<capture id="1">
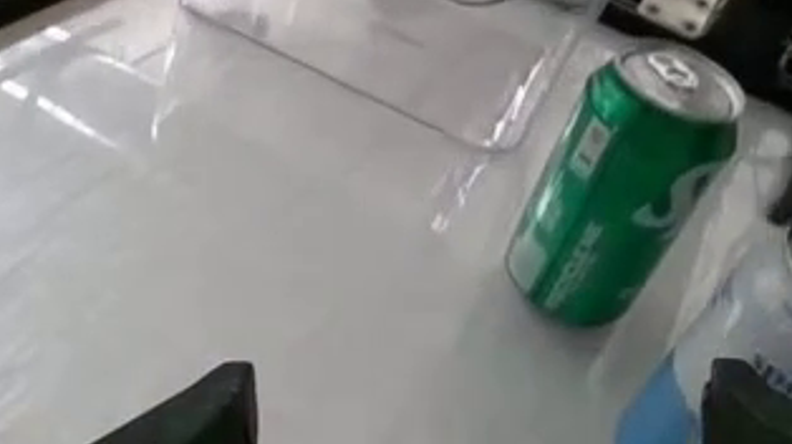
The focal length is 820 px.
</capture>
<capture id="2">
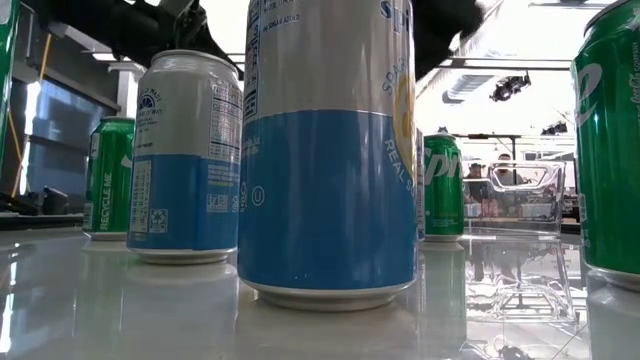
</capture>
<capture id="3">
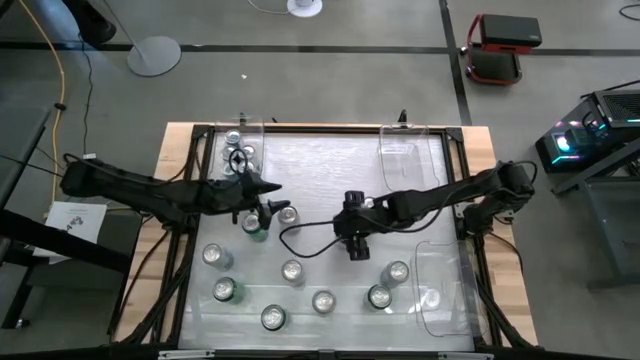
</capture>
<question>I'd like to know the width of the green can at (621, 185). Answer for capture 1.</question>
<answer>Approximately 6.1cm.</answer>
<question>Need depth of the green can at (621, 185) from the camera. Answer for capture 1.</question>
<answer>The camera is 32.8cm from the green can at (621, 185).</answer>
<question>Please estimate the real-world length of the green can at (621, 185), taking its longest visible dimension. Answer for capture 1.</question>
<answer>close to 13.0cm</answer>
